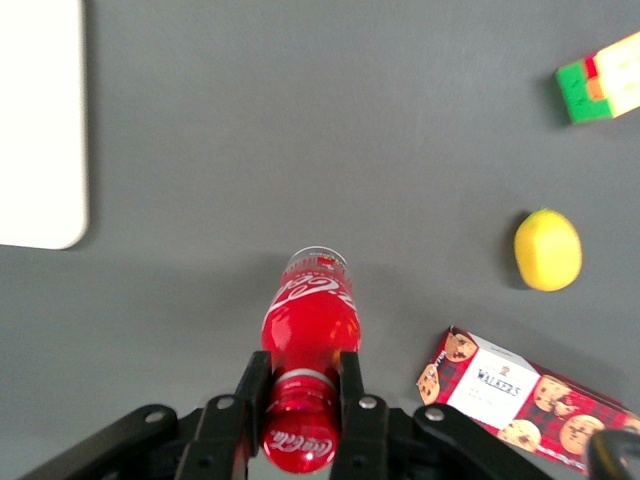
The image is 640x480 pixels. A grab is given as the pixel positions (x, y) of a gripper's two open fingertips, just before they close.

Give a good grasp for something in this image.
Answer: [[500, 254], [580, 237]]

